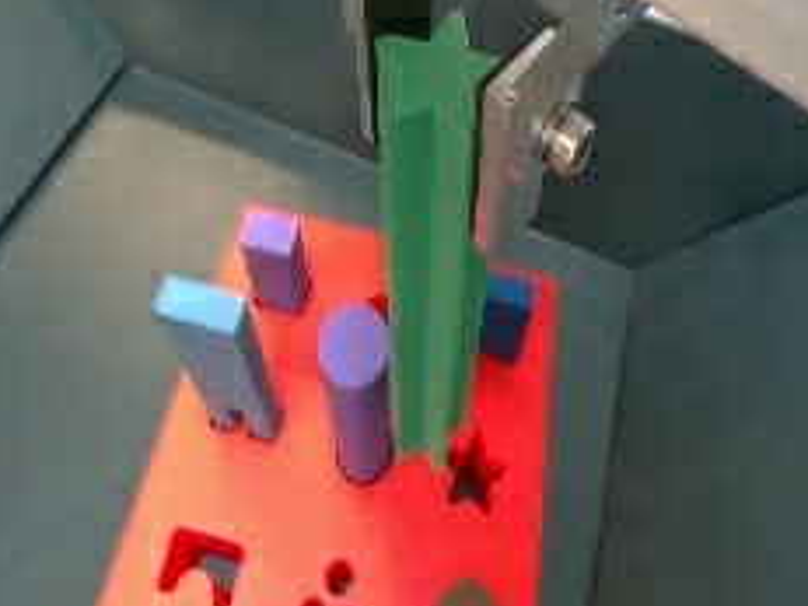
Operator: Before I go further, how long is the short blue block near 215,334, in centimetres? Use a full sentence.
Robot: Measured end to end, the short blue block near 215,334 is approximately 10.0 cm.
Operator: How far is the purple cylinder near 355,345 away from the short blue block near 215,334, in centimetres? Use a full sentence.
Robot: The actual distance between the purple cylinder near 355,345 and the short blue block near 215,334 is close to 6.5 cm.
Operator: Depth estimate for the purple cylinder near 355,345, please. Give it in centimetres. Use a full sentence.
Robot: The purple cylinder near 355,345 is at a depth of 24.7 cm.
